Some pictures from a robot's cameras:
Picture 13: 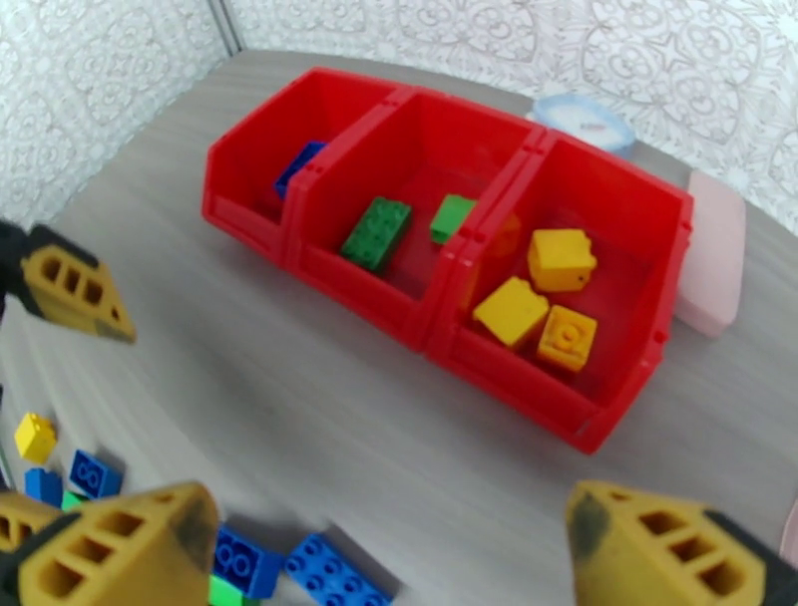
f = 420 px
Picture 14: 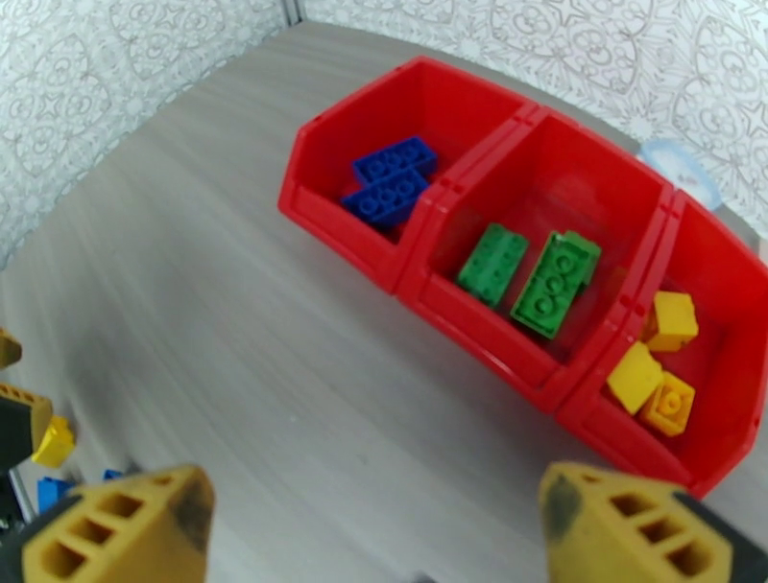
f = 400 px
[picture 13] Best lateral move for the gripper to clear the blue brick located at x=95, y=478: right.
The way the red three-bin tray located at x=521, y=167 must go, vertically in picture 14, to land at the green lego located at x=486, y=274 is down.
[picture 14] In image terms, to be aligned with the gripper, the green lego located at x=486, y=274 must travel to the left.
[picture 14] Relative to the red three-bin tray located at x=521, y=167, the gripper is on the left.
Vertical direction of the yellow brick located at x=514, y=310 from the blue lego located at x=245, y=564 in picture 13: up
